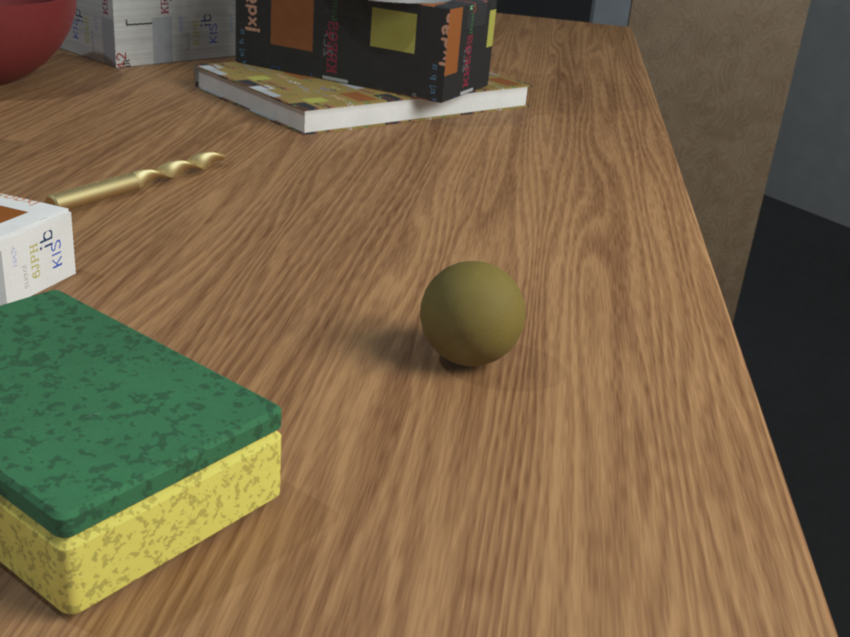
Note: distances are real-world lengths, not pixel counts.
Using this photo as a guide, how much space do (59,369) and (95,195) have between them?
19.0 cm

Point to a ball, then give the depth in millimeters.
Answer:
(472, 313), 282 millimeters

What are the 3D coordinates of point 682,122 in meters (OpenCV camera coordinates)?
(0.400, -0.305, 1.512)

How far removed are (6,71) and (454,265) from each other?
372mm

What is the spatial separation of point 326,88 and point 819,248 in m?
2.903

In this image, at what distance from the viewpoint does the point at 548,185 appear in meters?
0.479

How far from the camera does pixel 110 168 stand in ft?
1.467

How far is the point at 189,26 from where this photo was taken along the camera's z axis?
0.663 meters

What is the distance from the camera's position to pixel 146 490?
0.636ft

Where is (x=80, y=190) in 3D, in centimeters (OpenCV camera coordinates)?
(-14.0, -5.2, 39.5)

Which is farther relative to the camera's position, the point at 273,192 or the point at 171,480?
the point at 273,192

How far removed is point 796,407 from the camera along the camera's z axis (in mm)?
2168

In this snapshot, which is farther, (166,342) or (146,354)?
(166,342)

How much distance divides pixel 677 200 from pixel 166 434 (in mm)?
331

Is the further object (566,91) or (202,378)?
(566,91)

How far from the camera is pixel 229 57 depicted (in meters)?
0.695

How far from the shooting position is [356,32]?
1.857 ft

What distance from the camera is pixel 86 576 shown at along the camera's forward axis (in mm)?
189
